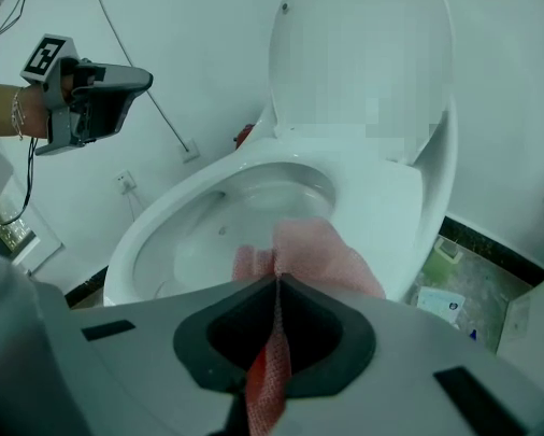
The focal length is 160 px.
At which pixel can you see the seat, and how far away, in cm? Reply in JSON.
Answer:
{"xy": [384, 202], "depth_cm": 14.1}

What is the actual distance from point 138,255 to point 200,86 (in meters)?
0.804

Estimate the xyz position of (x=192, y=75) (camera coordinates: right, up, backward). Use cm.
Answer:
(-38.5, 65.5, -55.4)

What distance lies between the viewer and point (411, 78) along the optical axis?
0.124 meters

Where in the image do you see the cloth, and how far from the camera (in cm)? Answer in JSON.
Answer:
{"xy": [313, 257], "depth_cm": 12.1}

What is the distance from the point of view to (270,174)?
13.71 inches

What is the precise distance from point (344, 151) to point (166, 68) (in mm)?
854

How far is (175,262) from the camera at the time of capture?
0.280 m

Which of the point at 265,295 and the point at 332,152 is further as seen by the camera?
the point at 332,152

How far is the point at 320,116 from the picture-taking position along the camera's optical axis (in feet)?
0.916

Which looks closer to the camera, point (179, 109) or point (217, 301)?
point (217, 301)

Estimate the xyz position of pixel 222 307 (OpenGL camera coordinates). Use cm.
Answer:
(-2.3, -4.1, -7.0)

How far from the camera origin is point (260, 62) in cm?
67.5

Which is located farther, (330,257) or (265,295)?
(330,257)

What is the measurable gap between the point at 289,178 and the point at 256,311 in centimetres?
30.1

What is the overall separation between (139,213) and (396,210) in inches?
38.40

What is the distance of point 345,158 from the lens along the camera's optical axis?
0.692ft

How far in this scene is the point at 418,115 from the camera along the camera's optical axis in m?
0.140

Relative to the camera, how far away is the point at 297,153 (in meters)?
0.272
